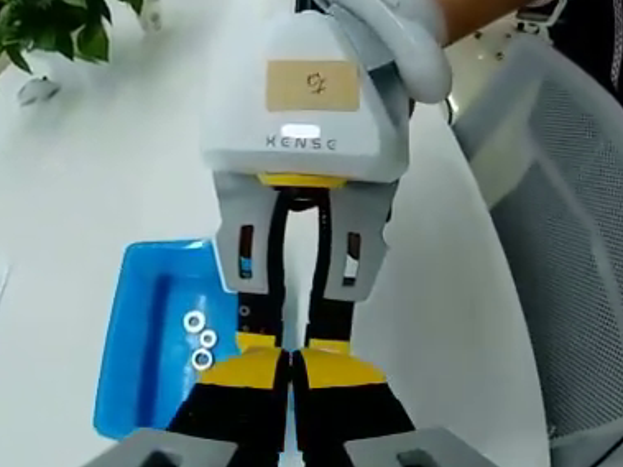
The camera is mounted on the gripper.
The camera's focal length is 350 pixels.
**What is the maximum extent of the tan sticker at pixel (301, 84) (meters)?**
0.025 meters

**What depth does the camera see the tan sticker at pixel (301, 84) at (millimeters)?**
90 millimeters

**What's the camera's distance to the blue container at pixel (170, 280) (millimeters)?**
308 millimeters

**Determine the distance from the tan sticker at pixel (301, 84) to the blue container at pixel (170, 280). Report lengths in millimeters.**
270 millimeters

